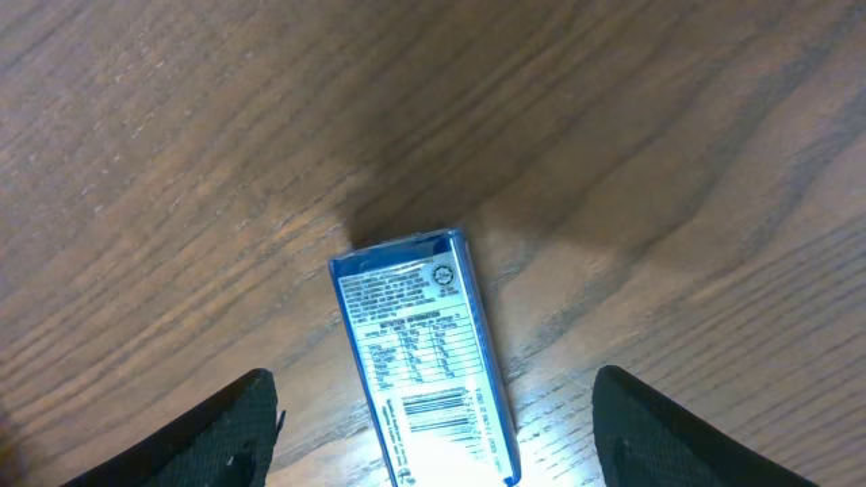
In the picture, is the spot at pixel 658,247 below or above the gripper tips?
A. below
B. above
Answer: B. above
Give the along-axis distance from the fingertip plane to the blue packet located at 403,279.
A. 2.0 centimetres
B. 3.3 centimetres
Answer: B. 3.3 centimetres
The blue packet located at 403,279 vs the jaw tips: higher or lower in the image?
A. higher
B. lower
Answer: A. higher
